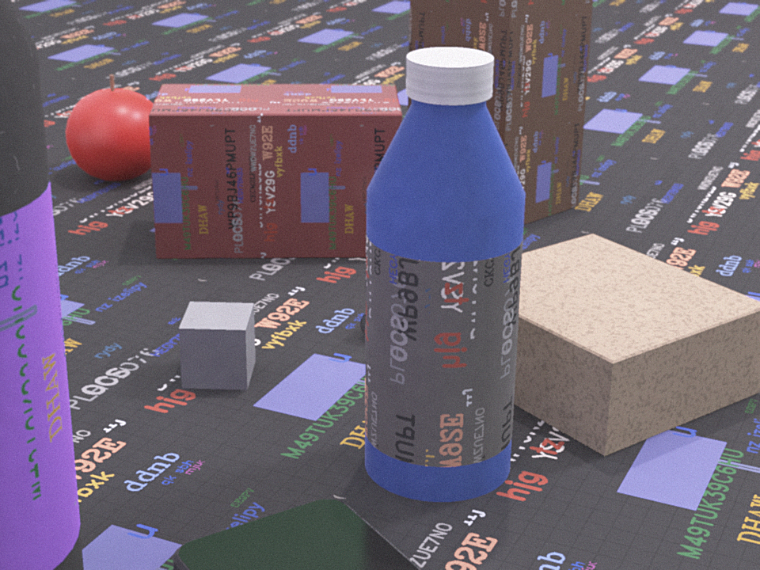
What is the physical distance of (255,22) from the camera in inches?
50.79

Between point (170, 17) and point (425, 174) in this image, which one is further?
point (170, 17)

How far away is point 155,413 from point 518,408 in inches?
6.01

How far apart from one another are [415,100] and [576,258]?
0.177 m

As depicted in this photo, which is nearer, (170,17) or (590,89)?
(590,89)

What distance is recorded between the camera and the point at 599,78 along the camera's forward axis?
1099mm

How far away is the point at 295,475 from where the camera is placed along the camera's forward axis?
51.5cm

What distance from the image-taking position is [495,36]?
72.5cm

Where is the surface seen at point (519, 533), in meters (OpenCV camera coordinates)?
(0.050, 0.089, 0.480)

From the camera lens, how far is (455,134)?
17.98 inches

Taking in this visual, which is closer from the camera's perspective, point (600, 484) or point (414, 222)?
point (414, 222)

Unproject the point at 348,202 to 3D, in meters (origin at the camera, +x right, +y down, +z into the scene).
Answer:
(-0.017, -0.044, 0.712)

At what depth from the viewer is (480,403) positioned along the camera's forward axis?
0.486 meters

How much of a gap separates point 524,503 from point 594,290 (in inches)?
4.66

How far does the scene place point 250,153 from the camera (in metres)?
0.699

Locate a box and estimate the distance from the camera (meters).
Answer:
(628, 343), 0.529 meters

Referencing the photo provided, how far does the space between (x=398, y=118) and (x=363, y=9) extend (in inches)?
27.15

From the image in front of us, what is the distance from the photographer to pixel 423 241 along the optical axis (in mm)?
460
